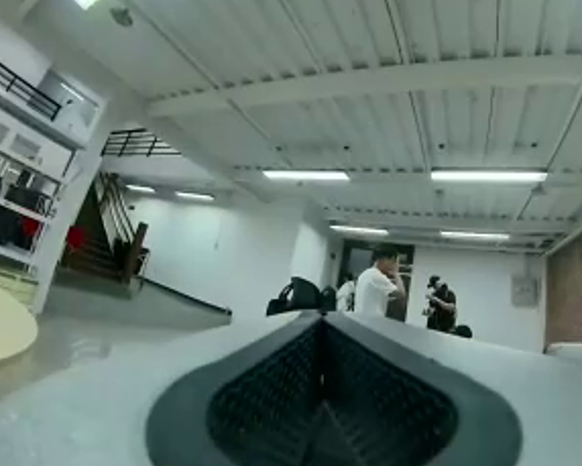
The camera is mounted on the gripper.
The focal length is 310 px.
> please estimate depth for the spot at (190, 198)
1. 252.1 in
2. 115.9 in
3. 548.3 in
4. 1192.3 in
1
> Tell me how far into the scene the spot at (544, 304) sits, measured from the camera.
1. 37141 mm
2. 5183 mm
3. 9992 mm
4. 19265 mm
2
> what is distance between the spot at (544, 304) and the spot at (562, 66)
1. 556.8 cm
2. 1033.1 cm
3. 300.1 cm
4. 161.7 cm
1
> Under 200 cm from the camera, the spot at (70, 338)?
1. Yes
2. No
2
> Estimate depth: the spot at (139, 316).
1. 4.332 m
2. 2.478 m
1
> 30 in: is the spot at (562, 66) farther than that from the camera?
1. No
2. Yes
2
